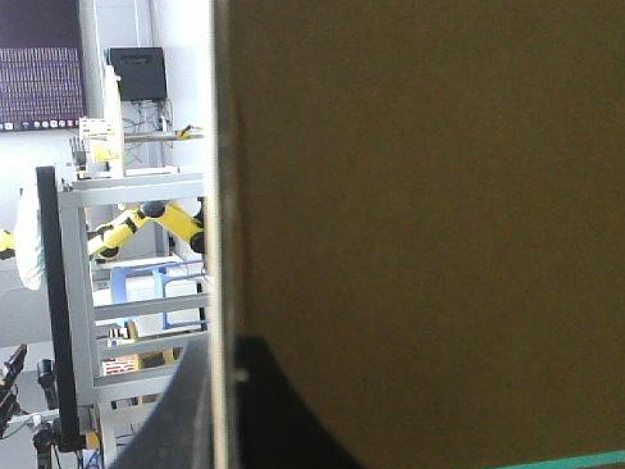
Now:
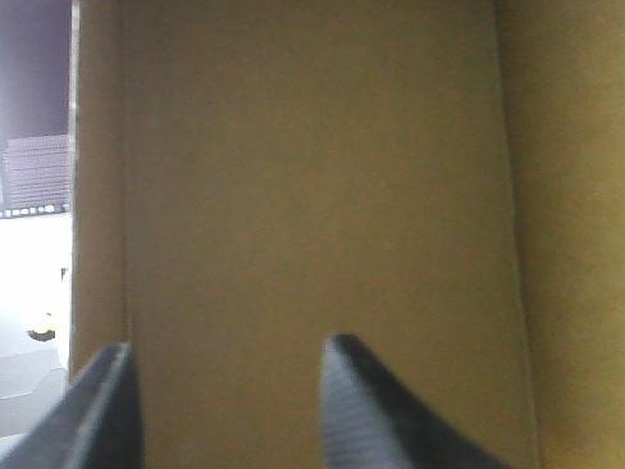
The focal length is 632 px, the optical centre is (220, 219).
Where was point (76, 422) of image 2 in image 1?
on the gripper
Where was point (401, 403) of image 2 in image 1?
on the gripper
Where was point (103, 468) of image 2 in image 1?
on the gripper
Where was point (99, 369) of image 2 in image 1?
on the gripper
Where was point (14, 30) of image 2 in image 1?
out of view
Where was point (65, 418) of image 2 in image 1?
on the gripper
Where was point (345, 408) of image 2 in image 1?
on the gripper
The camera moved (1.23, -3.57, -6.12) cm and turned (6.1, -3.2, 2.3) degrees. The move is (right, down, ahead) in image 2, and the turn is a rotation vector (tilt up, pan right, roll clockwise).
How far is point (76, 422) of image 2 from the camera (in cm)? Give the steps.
Same point in image 1: it moves with the camera, so can't triangulate
Estimated depth: about 8.8 cm
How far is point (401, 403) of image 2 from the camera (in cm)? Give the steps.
Same point in image 1: it moves with the camera, so can't triangulate
Estimated depth: about 9.0 cm
